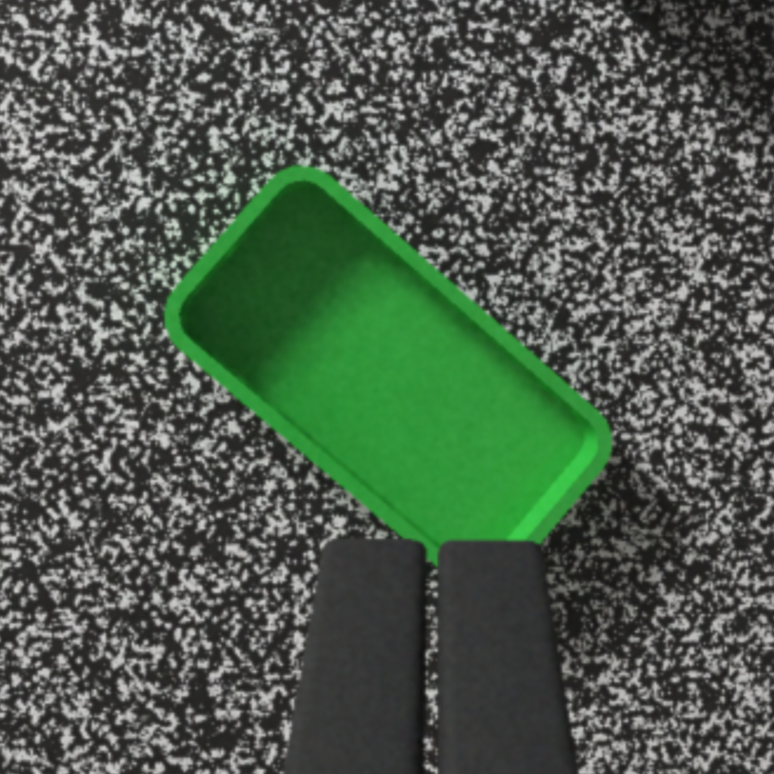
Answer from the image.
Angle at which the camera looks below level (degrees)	85 degrees
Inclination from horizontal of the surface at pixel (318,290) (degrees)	0 degrees
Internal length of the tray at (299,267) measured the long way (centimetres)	6.3 cm
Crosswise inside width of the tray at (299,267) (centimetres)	3.0 cm
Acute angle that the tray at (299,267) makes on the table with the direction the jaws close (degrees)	40 degrees
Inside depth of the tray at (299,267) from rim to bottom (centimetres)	0.8 cm
